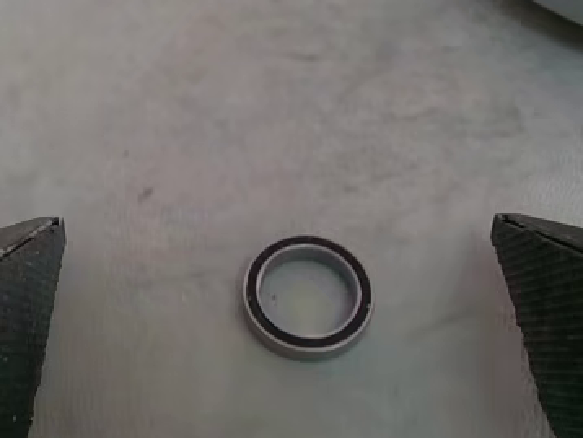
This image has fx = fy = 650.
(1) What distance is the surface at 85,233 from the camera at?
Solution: Approx. 117 mm.
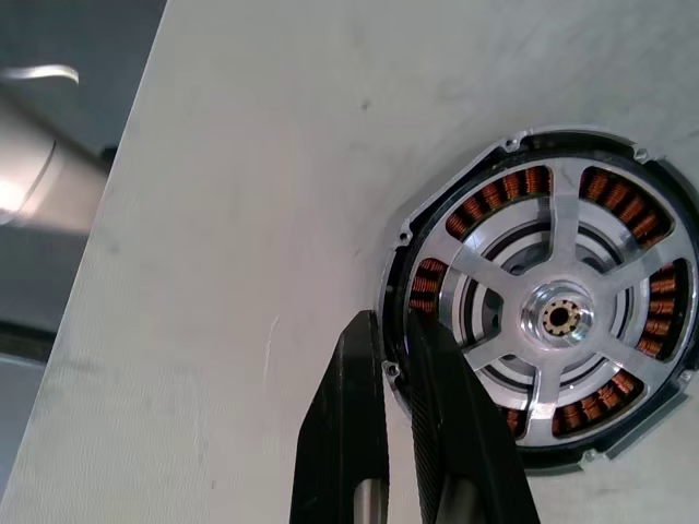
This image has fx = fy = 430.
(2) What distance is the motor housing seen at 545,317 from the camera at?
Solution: Approx. 100 mm.
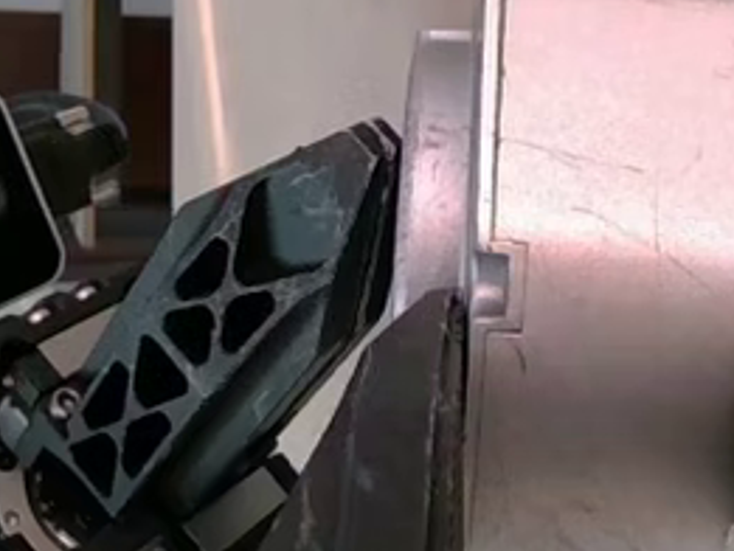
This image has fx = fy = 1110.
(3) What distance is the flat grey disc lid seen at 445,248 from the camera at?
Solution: Approx. 100 mm.
